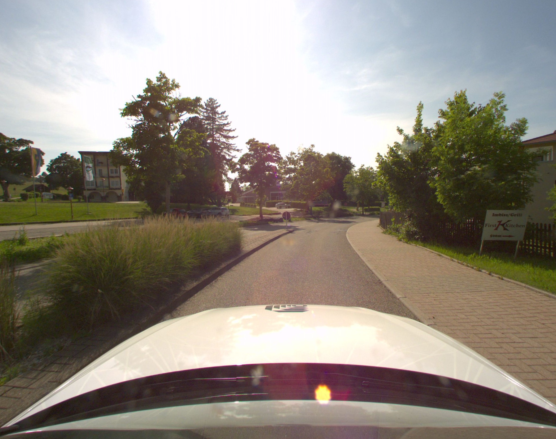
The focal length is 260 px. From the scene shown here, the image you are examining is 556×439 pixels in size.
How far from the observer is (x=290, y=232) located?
17.0 meters

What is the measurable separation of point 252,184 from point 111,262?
27.0m

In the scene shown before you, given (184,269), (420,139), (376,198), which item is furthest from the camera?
(376,198)

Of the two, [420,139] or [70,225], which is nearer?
[420,139]

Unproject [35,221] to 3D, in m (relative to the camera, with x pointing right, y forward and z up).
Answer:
(-24.00, 25.98, -0.12)

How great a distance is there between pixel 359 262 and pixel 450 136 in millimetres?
5525

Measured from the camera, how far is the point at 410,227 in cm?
1039

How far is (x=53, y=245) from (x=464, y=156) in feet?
47.0

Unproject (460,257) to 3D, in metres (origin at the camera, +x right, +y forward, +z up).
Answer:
(4.78, 6.68, -0.96)

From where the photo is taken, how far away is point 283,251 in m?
9.20

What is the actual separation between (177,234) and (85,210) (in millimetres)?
36281

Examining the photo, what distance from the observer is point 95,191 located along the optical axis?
209 ft

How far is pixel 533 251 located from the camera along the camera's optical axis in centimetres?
766

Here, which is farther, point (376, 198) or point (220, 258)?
point (376, 198)

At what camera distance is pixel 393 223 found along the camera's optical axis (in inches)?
533

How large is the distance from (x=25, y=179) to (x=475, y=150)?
99023 mm

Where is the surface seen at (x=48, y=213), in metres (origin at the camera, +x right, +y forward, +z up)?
(-25.53, 29.24, 0.73)

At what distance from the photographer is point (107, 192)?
65.0 m

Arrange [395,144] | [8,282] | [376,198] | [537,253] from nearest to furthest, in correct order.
1. [8,282]
2. [537,253]
3. [395,144]
4. [376,198]

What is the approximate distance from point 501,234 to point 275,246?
7033mm

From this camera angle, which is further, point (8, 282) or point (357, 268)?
point (357, 268)

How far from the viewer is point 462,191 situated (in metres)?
7.59

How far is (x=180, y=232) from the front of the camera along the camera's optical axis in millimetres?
5352
